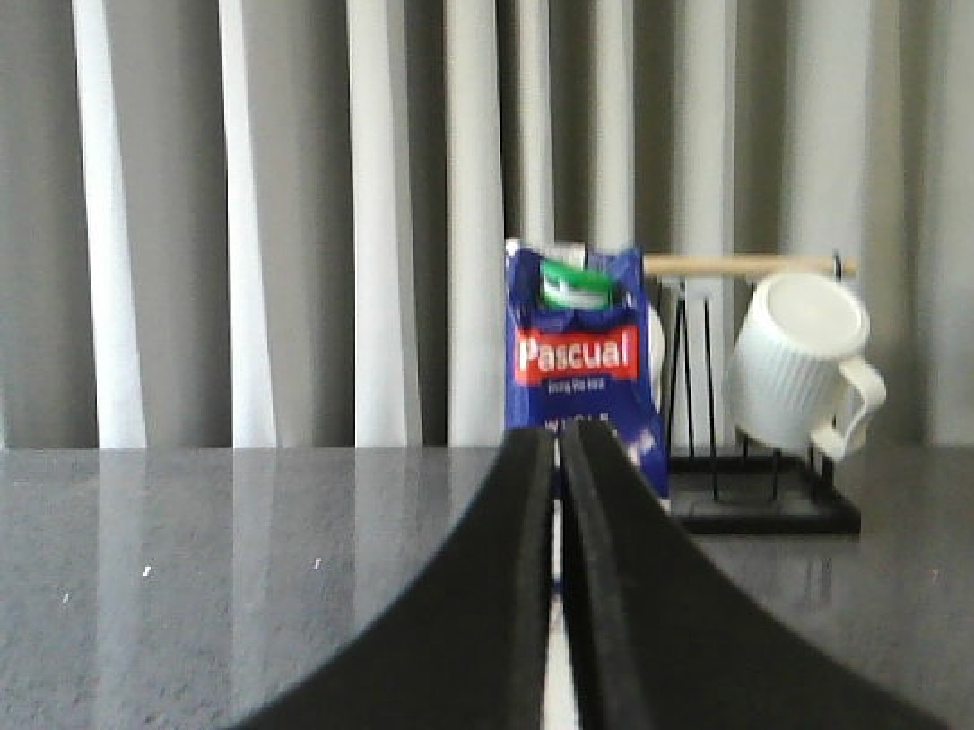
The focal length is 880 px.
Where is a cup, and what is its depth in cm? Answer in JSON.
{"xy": [795, 363], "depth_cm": 55.6}
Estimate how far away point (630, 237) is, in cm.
75.5
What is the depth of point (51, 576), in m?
0.519
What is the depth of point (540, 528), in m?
0.088
